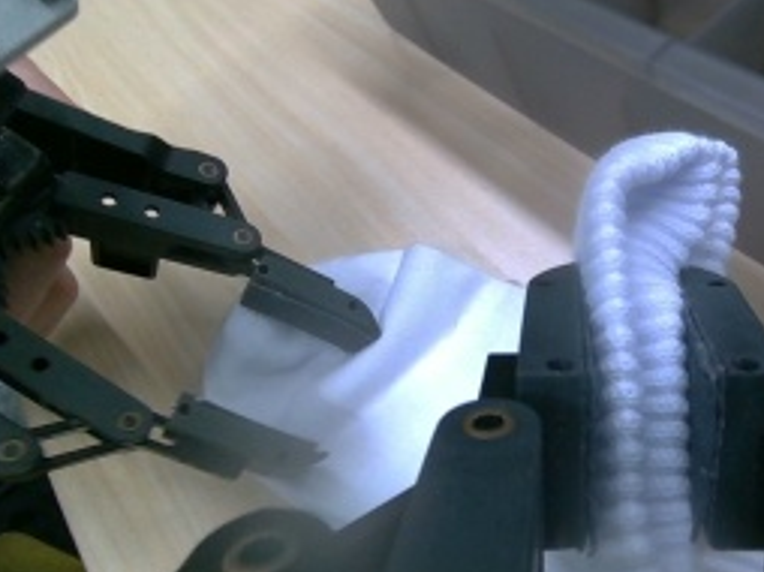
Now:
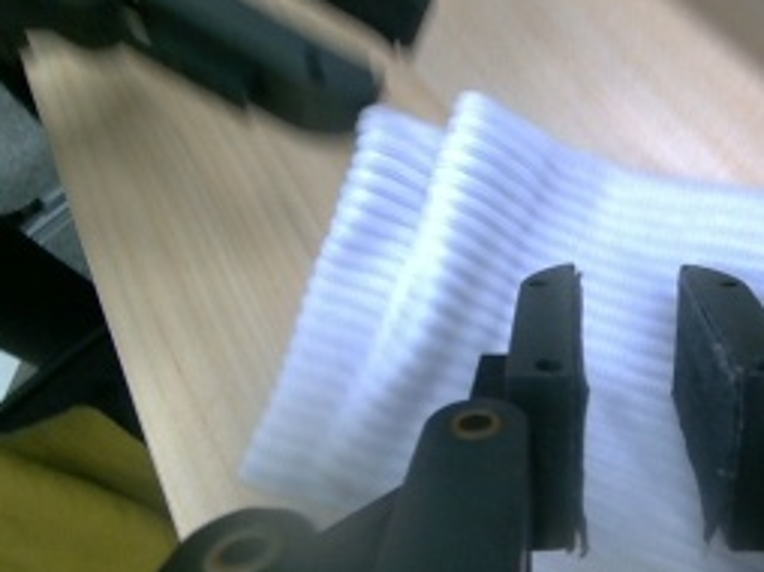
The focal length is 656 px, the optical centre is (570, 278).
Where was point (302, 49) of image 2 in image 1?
moved
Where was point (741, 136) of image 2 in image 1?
[478, 232]
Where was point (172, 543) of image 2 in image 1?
out of view
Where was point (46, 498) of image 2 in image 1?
out of view
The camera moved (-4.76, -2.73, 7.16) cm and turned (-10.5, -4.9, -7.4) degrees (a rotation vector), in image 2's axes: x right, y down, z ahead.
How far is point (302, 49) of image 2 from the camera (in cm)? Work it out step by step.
Match in image 1: it moved, so can't triangulate
Depth by eye ≈ 11.1 cm
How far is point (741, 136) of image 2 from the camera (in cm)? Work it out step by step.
Match in image 1: (478, 232)
Lens distortion: small
Without the rotation = (478, 232) rotated by (10.5, 4.9, 7.4) degrees = (547, 101)
Disparity in x = 547 − 741 = -194 px
Pixels from centre = 547 − 570 = -23 px
Depth = (focal length × move right − pixels from centre × move ahead) / disparity = (656 × (-4.76) − (-23) × 7.16) / (-194) = (-3122.56 − (-164.68)) / (-194) = -2957.88 / (-194) = 15.2 cm
